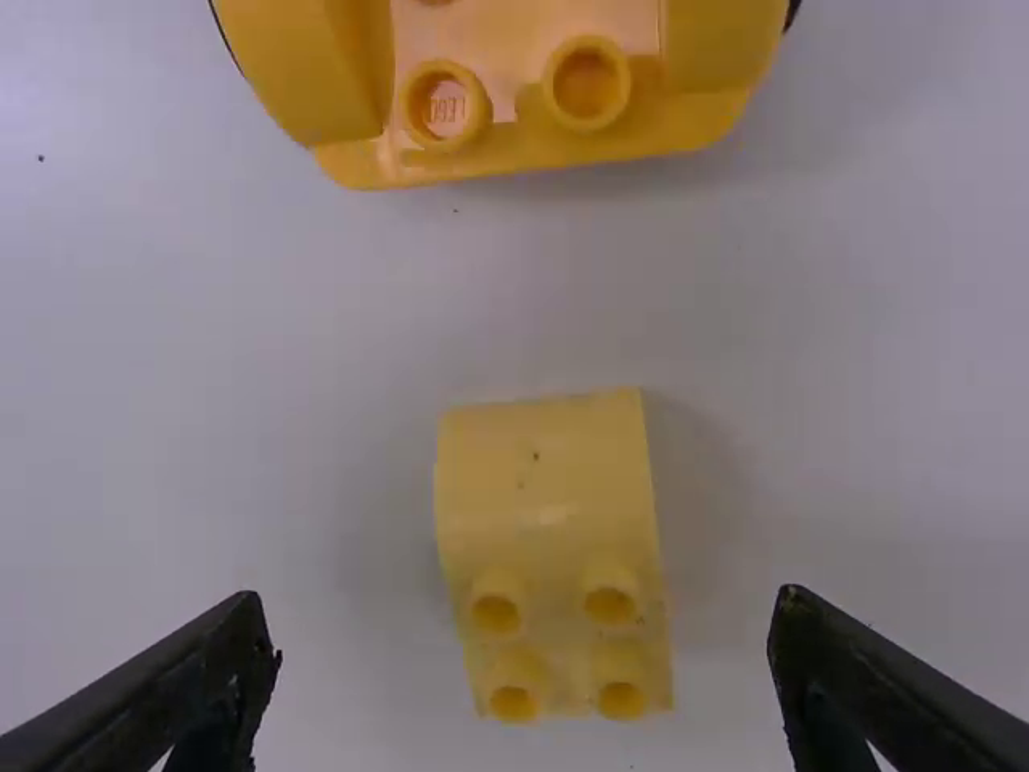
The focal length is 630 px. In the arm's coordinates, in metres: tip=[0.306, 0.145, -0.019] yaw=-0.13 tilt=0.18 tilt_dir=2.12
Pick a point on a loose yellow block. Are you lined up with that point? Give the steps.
Loose yellow block: pixel (549, 465)
Spot straight below the gripper: (521, 624)
Error right in the image ≈ 0.003 m
Error up in the image ≈ 0.028 m
Image right, in the arm's axes = (cos(yaw), sin(yaw)) = (cos(-0.13), sin(-0.13)) = (0.992, -0.130)
Image up, in the arm's axes = (-sin(yaw), cos(yaw)) = (0.130, 0.992)
Move = error right * image right + error up * image up = 0.003 * (0.992, -0.130) + 0.028 * (0.130, 0.992) = (0.007, 0.027) m
Target = tip + move = (0.306, 0.145) + (0.007, 0.027) = (0.313, 0.172) m
Length of the move = sqrt(0.007^2 + 0.027^2) = 0.028 m
Lined up (within 0.02 m)? 0.028 >= 0.02, so no
